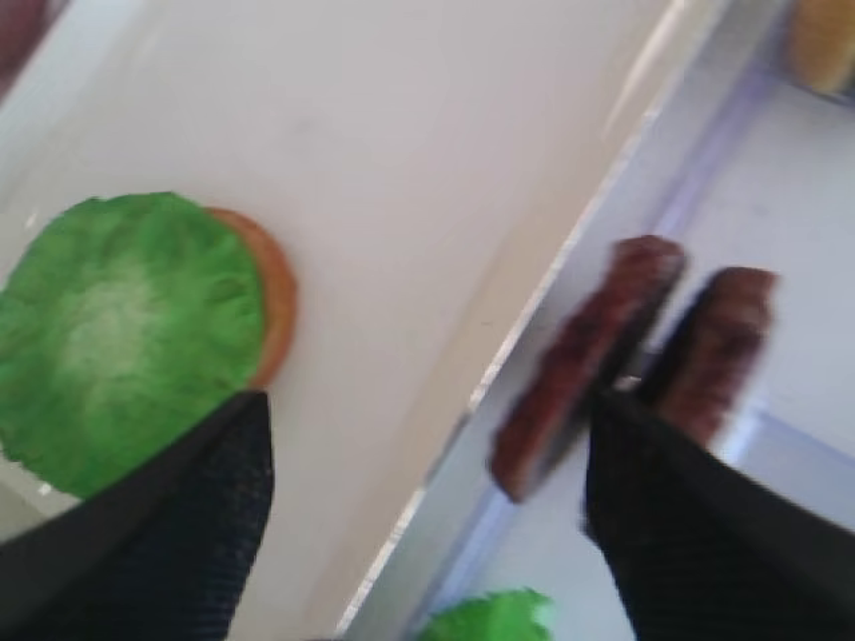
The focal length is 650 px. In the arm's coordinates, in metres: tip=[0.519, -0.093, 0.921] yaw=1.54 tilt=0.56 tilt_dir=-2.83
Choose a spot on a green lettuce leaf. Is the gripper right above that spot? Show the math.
Green lettuce leaf: at (502, 614)
Where the gripper would land: (498, 413)
Offset right in the image: about 0.005 m
Offset up in the image: about -0.059 m
Image right, in the arm's axes = (cos(yaw), sin(yaw)) = (cos(1.54), sin(1.54)) = (0.031, 1.000)
Image up, in the arm's axes = (-sin(yaw), cos(yaw)) = (-1.000, 0.031)
Move = offset right * image right + offset up * image up = 0.005 * (0.031, 1.000) + (-0.059) * (-1.000, 0.031) = (0.059, 0.003) m
Goal = tip + move = (0.519, -0.093) + (0.059, 0.003) = (0.578, -0.090) m
Distance to move = sqrt(0.059^2 + 0.003^2) = 0.059 m
Lined up (within 0.02 m)? 0.059 >= 0.02, so no
